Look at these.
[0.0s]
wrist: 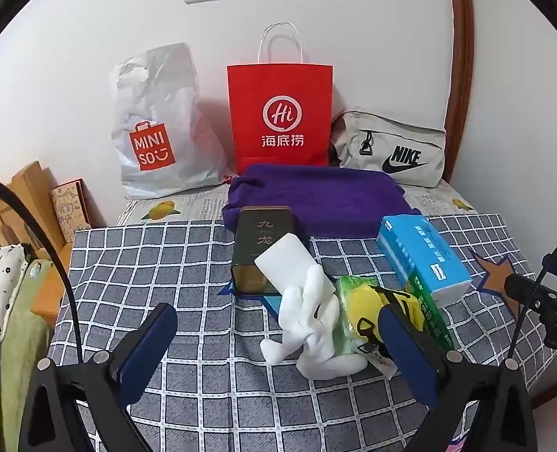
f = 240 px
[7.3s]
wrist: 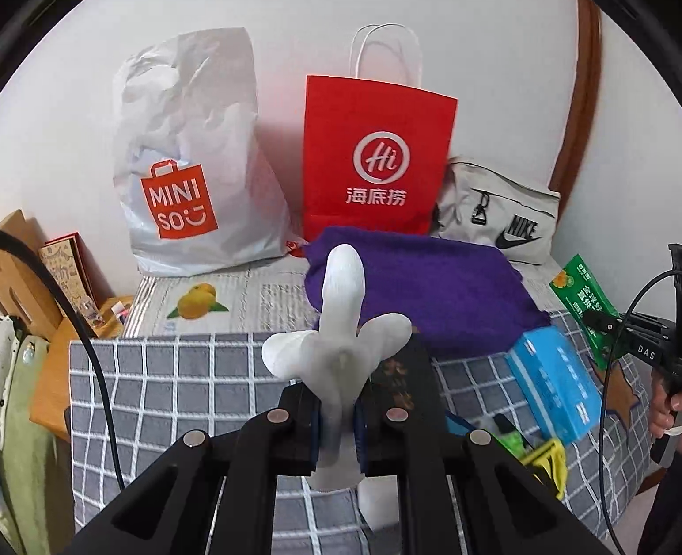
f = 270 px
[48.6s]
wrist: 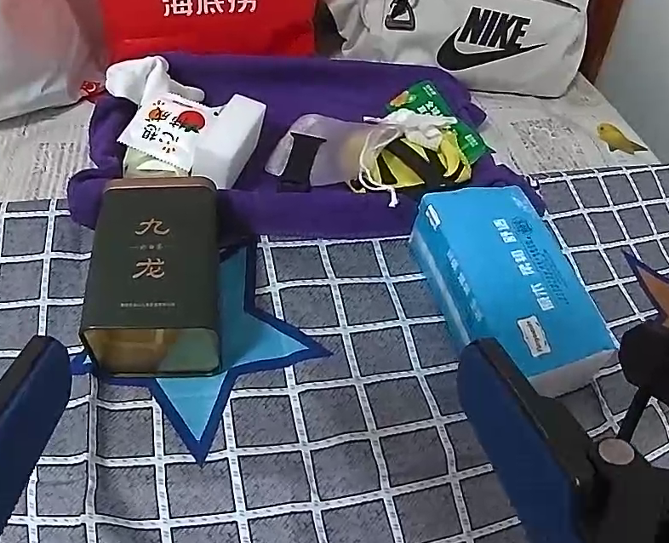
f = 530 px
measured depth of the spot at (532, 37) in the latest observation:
537 mm
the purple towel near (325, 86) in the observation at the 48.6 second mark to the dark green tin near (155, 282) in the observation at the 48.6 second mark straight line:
323 mm
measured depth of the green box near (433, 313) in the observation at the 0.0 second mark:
221 mm
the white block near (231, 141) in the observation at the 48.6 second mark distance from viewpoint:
381 mm
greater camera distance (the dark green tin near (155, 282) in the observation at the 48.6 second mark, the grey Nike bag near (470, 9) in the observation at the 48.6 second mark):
the grey Nike bag
